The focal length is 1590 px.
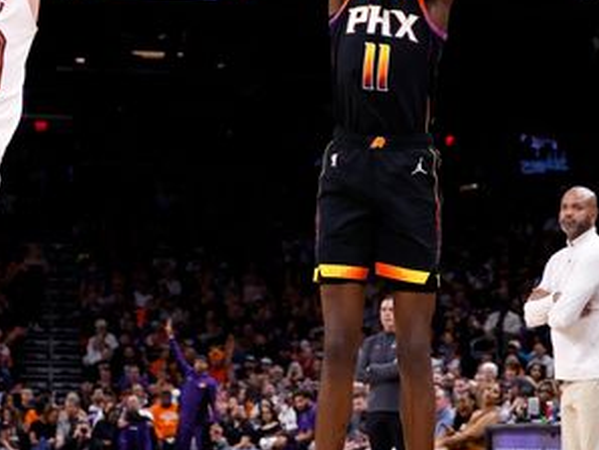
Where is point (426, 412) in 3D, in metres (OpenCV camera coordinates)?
(0.47, 0.69, 5.96)

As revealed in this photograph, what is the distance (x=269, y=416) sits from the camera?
2245 centimetres

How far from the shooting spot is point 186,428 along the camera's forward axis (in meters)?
23.0

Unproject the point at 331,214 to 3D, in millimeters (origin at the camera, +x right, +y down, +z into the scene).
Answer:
(118, -37, 5837)

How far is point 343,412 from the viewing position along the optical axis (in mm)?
5922

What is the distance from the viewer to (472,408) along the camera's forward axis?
1589 centimetres

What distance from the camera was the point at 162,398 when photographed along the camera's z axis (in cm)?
2392

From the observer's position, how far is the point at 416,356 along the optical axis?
5887mm

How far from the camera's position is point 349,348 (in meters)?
5.84

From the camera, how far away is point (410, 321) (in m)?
5.84

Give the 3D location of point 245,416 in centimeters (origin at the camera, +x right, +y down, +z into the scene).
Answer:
(-77, 270, 2277)

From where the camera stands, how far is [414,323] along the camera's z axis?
5849 millimetres
